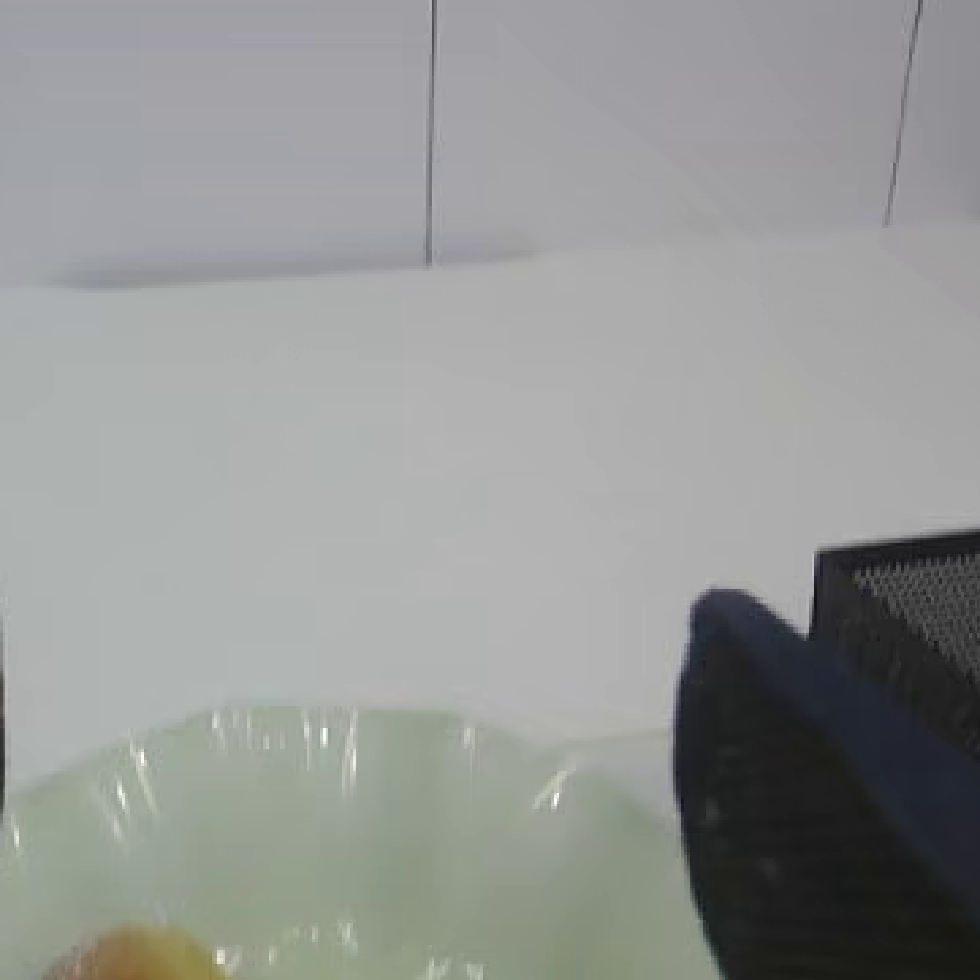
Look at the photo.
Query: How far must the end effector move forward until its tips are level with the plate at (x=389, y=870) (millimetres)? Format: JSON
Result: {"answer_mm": 204}
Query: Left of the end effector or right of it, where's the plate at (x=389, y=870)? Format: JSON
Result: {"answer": "right"}
